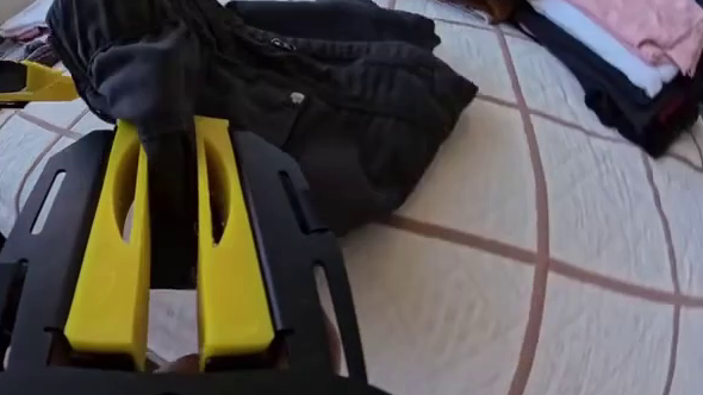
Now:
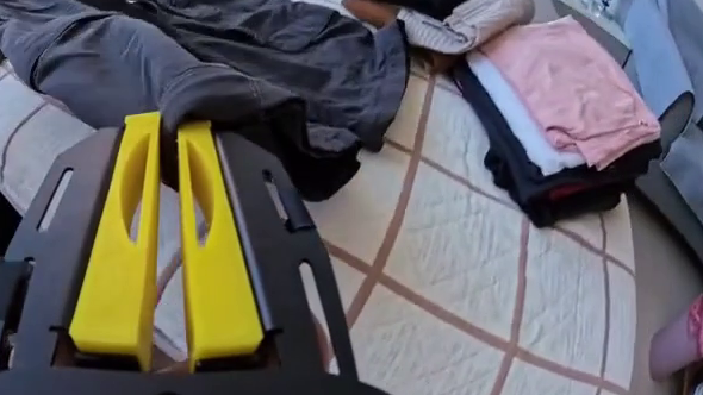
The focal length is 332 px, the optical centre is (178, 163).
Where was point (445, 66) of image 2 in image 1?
[505, 12]
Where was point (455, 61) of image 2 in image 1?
[516, 4]
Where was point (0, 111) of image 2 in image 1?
[8, 156]
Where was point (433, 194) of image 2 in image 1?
[559, 149]
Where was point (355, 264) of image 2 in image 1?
[519, 256]
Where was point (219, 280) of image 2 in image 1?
moved
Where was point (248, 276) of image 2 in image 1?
moved
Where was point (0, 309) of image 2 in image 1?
on the gripper
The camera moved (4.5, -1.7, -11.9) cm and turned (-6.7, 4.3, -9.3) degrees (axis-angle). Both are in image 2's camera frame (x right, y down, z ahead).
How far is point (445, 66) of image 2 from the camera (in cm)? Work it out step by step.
In image 1: (505, 12)
Lens distortion: too large to triangulate
Depth ≈ 45.7 cm
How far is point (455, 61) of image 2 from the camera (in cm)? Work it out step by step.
In image 1: (516, 4)
Lens distortion: too large to triangulate
Depth ≈ 44.2 cm
